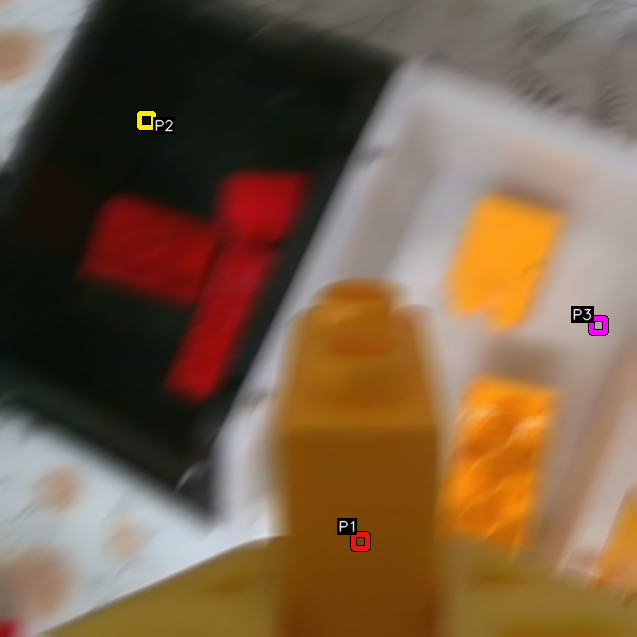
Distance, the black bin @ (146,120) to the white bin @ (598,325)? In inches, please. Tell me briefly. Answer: Looks like 8.2 in.
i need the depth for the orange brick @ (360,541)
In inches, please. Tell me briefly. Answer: Somewhere near 2.9 in.
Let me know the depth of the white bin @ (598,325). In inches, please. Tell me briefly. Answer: It's 12.5 in away.
